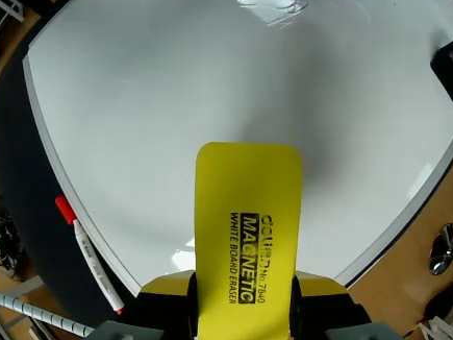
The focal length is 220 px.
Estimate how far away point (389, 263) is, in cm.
21.1
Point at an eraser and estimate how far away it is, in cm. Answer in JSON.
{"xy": [247, 237], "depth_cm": 9.1}
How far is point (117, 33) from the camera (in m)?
0.20
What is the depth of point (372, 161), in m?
0.20
